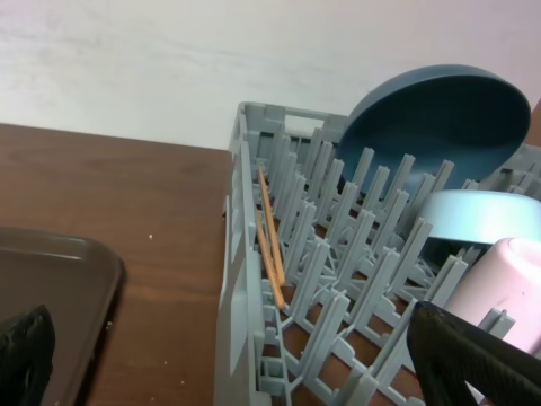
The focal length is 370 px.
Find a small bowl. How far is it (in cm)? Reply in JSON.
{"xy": [475, 215], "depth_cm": 32.3}
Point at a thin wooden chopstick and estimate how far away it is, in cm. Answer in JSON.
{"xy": [264, 187], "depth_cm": 49.0}
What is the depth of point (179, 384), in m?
0.257
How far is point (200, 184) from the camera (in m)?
0.513
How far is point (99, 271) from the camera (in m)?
0.336
